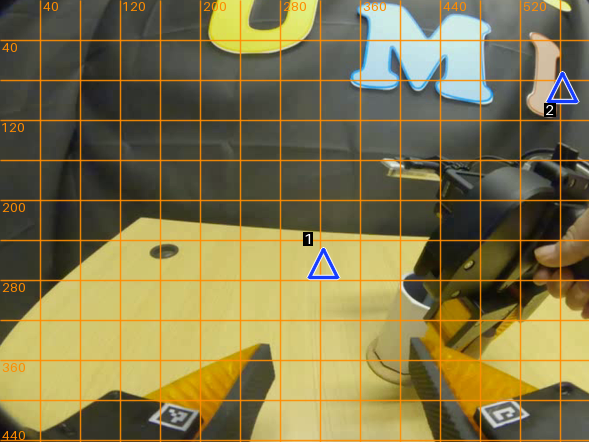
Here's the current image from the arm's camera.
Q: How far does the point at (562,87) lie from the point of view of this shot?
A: 0.493 m
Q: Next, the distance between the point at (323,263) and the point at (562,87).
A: 0.984 m
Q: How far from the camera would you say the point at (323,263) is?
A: 0.564 m
